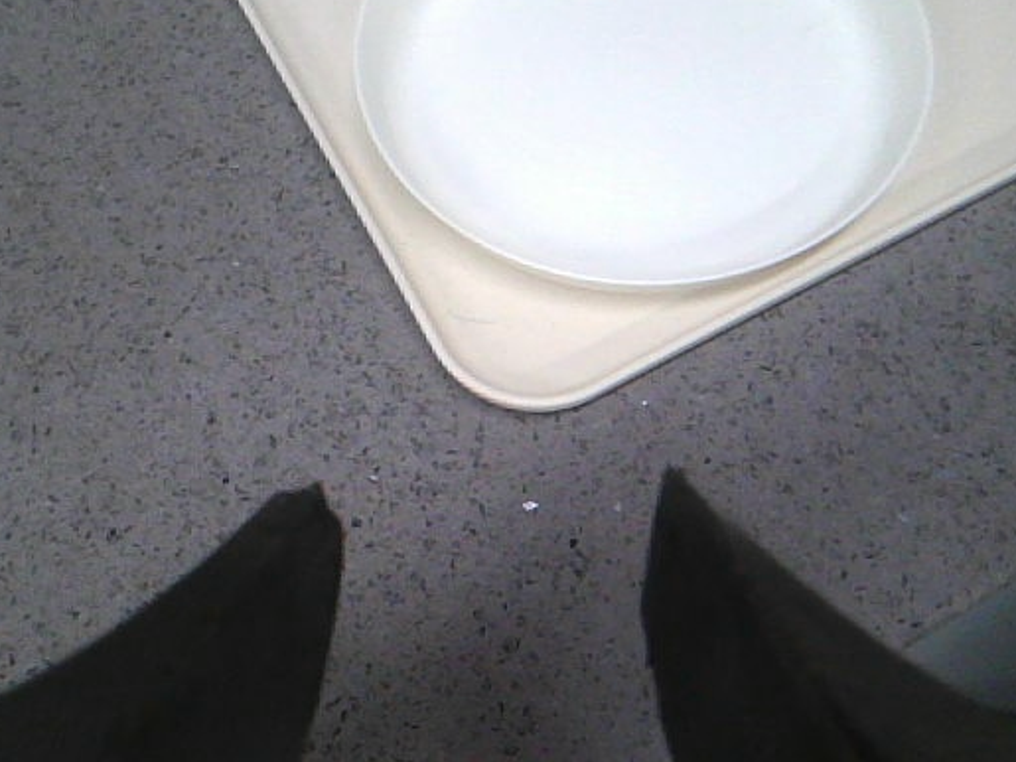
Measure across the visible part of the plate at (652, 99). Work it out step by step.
Physical span: about 17.9 cm
Edges: (360, 99), (928, 99)
Span in the image = 928 - 360 = 568 px
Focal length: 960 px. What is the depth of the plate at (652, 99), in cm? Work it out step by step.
Depth = focal length * physical span / span in the image = 960 * 17.9 / 568 = 30.3 cm
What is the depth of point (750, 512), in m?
0.264
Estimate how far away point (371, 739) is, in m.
0.245
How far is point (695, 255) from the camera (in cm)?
29.8
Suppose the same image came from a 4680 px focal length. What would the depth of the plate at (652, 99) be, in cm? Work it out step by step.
Depth = focal length * physical span / span in the image = 4680 * 17.9 / 568 = 147.5 cm
